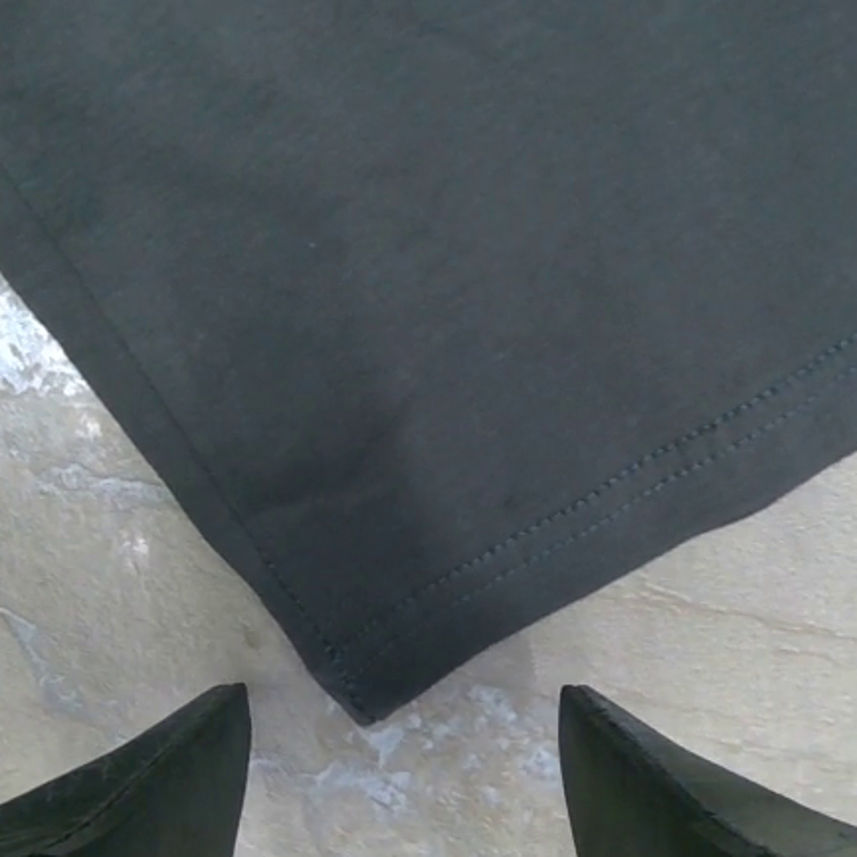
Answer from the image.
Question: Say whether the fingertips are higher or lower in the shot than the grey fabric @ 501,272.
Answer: Lower

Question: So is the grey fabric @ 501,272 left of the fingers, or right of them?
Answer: right

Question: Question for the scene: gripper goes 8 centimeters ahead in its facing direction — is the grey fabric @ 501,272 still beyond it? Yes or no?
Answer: No

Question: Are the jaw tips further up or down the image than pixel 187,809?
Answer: Up

